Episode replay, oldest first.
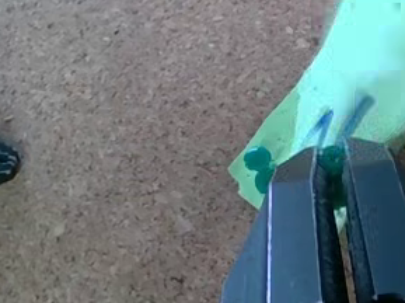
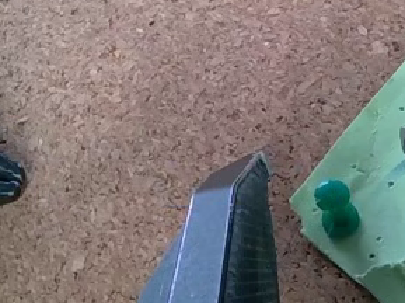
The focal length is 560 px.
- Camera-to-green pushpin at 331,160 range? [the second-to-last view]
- 10 cm
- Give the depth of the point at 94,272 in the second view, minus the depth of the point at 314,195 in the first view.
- 5 cm
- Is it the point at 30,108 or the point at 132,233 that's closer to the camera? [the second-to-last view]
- The point at 132,233
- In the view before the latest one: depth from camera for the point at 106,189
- 16 cm
